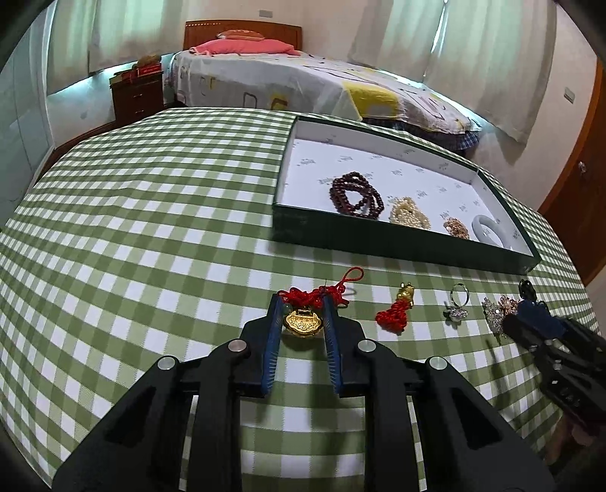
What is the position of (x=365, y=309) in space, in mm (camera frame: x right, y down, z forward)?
(42, 44, 151)

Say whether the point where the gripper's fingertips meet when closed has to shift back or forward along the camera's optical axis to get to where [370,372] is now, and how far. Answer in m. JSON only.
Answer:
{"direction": "back", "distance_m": 0.066}

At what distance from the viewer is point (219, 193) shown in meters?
0.21

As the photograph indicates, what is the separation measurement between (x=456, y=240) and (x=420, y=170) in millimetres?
201

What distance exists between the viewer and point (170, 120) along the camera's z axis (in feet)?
1.08

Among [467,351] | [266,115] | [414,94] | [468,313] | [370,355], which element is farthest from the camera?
[414,94]

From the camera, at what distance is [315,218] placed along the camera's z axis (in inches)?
6.18

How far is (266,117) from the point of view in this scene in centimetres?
36.2

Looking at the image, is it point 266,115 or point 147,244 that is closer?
point 147,244

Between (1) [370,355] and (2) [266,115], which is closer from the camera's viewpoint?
(1) [370,355]

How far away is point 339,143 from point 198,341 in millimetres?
307

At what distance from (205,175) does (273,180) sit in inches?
2.89

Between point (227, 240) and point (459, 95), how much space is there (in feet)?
5.98

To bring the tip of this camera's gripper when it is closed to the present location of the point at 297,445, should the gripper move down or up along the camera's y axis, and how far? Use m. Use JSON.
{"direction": "down", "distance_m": 0.069}

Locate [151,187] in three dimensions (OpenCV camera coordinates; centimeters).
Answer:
(-15.9, -5.9, 20.2)

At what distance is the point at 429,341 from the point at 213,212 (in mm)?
200

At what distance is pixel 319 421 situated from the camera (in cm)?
9.8

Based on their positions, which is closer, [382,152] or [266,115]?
[382,152]

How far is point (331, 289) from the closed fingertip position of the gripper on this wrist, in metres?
0.02

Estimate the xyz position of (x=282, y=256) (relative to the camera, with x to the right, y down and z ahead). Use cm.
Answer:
(-1.5, 0.9, 17.0)

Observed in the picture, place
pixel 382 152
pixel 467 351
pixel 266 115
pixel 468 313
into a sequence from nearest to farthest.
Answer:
pixel 467 351 < pixel 468 313 < pixel 382 152 < pixel 266 115

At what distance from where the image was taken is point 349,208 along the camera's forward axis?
0.20 m

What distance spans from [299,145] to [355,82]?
1.273 feet

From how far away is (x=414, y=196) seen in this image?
0.26m

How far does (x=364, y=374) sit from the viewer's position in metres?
0.07

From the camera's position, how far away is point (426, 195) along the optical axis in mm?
269

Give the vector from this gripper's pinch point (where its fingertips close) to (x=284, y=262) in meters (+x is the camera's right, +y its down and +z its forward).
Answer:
(-0.014, -0.022, 0.037)
